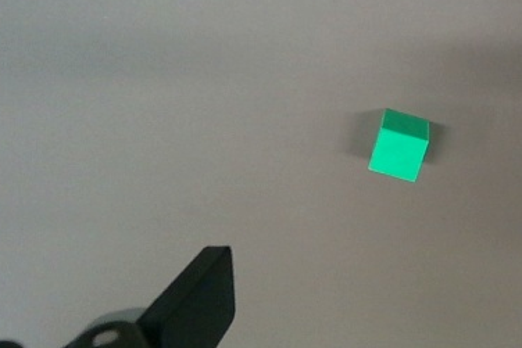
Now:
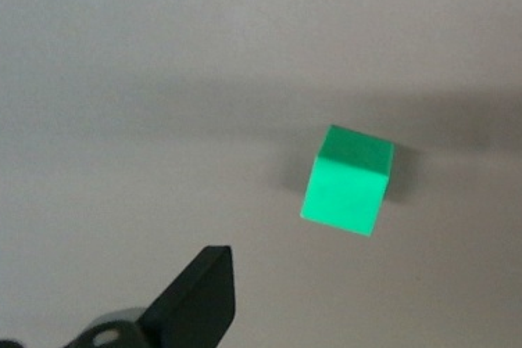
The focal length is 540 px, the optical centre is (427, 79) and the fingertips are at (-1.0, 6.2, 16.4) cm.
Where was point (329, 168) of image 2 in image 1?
[390, 135]
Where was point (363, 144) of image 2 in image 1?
[409, 120]
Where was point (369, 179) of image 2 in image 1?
[414, 142]
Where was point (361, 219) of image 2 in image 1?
[408, 170]
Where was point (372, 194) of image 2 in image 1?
[416, 153]
